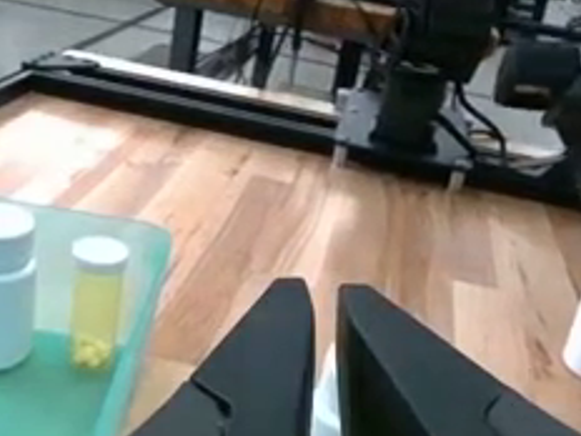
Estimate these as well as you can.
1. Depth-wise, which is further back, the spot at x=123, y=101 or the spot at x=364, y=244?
the spot at x=123, y=101
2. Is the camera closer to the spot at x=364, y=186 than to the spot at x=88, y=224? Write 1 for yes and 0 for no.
0
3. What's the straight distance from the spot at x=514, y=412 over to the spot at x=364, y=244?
53.0 cm
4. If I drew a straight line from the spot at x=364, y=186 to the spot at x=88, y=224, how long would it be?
34.3 cm
